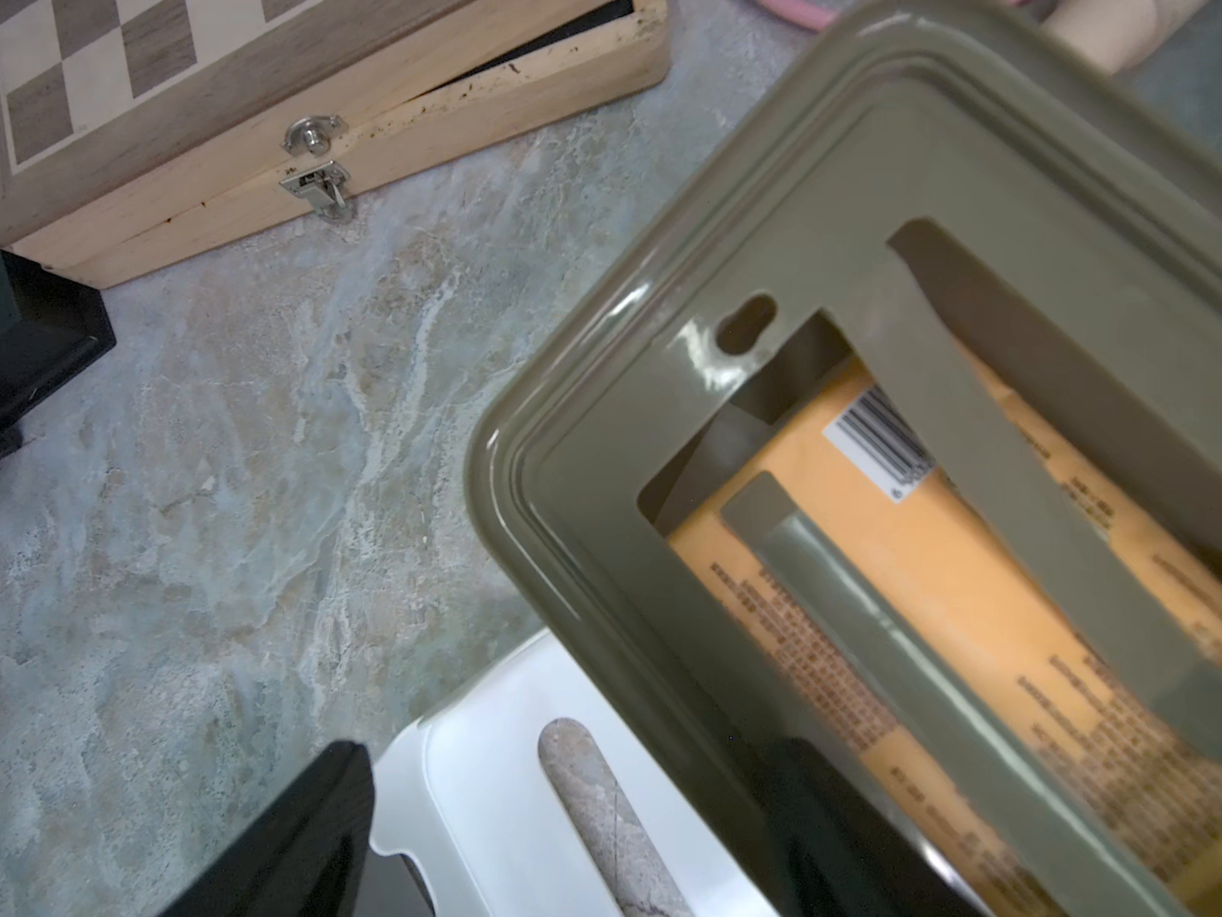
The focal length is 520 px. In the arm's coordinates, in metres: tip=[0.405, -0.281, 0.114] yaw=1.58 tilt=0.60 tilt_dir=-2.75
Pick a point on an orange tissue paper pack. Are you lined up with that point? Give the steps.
Orange tissue paper pack: pixel (957, 579)
Where the gripper would land if lowered straight down: (632, 641)
Offset right in the image ≈ 0.066 m
Offset up in the image ≈ 0.032 m
Image right, in the arm's axes = (cos(yaw), sin(yaw)) = (cos(1.58), sin(1.58)) = (-0.009, 1.000)
Image up, in the arm's axes = (-sin(yaw), cos(yaw)) = (-1.000, -0.009)
Move = offset right · image right + offset up · image up = 0.066 · (-0.009, 1.000) + 0.032 · (-1.000, -0.009) = (-0.033, 0.066) m
New position = tip + move = (0.405, -0.281) + (-0.033, 0.066) = (0.372, -0.215) m
Distance to move = √((-0.033)² + 0.066²) = 0.074 m
Lined up (within 0.02 m)? 0.074 ≥ 0.02, so no
